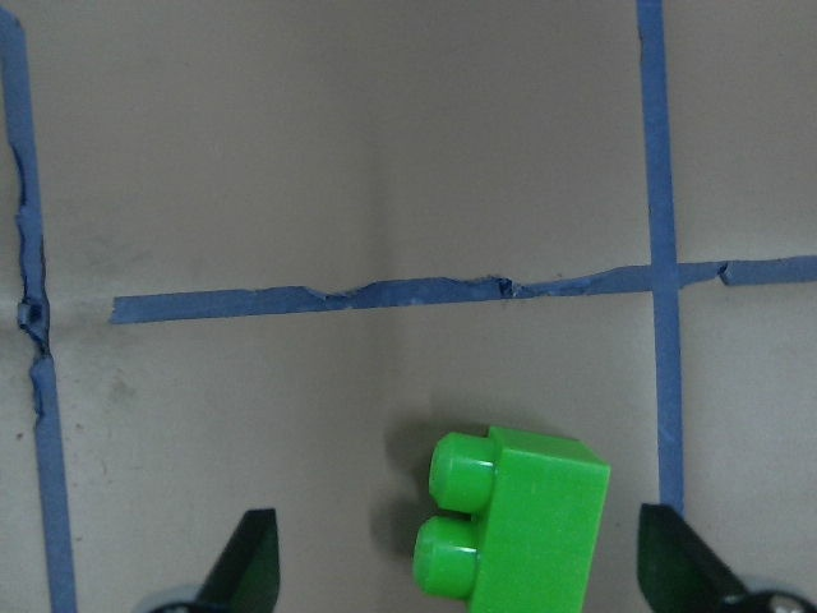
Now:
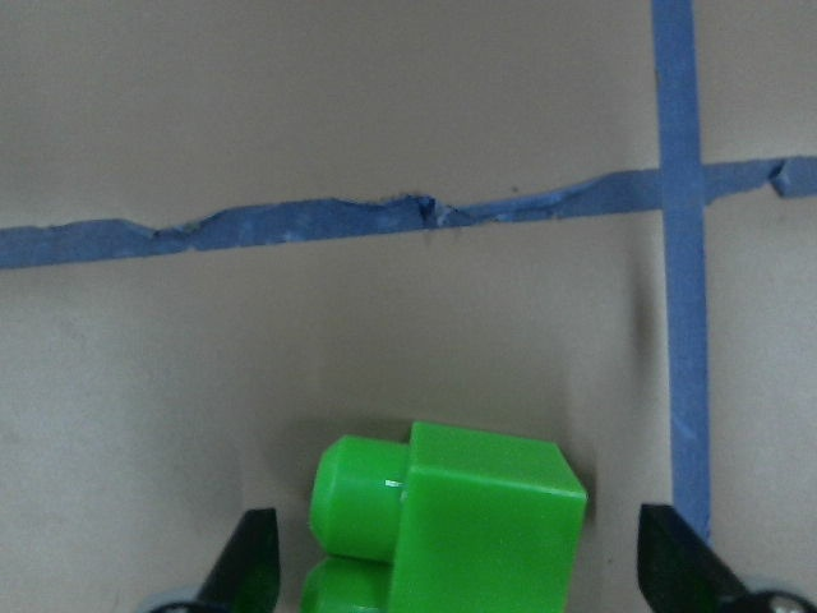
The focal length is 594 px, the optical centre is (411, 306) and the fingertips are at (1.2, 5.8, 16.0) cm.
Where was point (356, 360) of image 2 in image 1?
[453, 384]
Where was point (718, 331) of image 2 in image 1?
[687, 370]
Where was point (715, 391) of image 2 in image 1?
[686, 409]
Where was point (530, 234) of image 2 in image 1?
[569, 304]
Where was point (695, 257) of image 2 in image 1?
[673, 322]
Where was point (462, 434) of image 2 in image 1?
[524, 434]
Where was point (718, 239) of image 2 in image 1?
[687, 311]
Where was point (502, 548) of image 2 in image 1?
[556, 504]
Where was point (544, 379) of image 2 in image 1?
[576, 400]
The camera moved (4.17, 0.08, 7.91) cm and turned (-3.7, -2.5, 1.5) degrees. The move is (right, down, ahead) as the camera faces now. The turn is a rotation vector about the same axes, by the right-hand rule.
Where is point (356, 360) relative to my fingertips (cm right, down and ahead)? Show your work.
Same point in image 1: (453, 384)
Lens distortion: small
Corrected for the turn = (453, 384) rotated by (3.7, 2.5, -1.5) degrees = (480, 344)
Disparity in x = 480 - 356 = 124 px
Pixels from centre = 480 - 411 = 69 px
Depth = (focal length * move right - pixels from centre * move ahead) / disparity = (594 * 4.17 - 69 * 7.91) / 124 = (2476.98 - 545.79) / 124 = 1931.19 / 124 = 15.6 cm
Right of the camera = (x - centre x) * depth / focal length = (356 - 411) * 15.6 / 594 = -1.4 cm
Down from the camera = (y - centre y) * depth / focal length = (360 - 306) * 15.6 / 594 = 1.4 cm
From the fingertips = (right, down, depth) - fingertips = (-1.4, 1.4, 15.6) - (1.2, 5.8, 16.0) = (-2.6, -4.4, -0.4) cm
Between the fingers? no
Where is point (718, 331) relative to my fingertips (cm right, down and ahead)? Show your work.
Same point in image 1: (687, 370)
Lens distortion: small
Corrected for the turn = (687, 370) rotated by (3.7, 2.5, -1.5) degrees = (719, 325)
Disparity in y = 325 - 331 = -6 px, too small to triangulate
Depth ~ 15.2 cm
Right of the camera = (x - centre x) * depth / focal length = (718 - 411) * 15.2 / 594 = 7.9 cm
Down from the camera = (y - centre y) * depth / focal length = (331 - 306) * 15.2 / 594 = 0.6 cm
From the fingertips = (right, down, depth) - fingertips = (7.9, 0.6, 15.2) - (1.2, 5.8, 16.0) = (6.7, -5.2, -0.8) cm
Between the fingers? no
